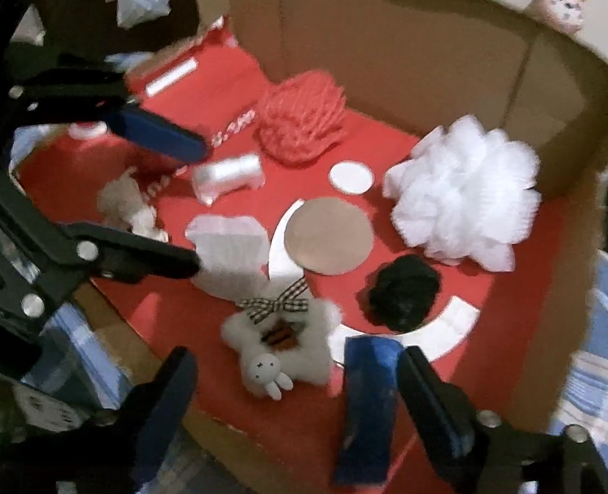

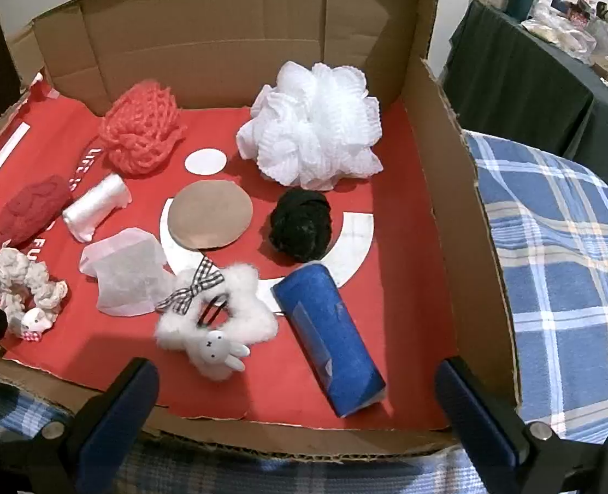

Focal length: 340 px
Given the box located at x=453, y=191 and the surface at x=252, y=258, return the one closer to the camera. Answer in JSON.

{"result": "box located at x=453, y=191"}

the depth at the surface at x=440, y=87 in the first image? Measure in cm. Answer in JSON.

{"result_cm": 21.9}

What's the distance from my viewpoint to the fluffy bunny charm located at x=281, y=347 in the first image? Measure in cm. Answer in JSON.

{"result_cm": 16.3}

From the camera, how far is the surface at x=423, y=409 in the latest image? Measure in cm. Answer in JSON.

{"result_cm": 13.8}

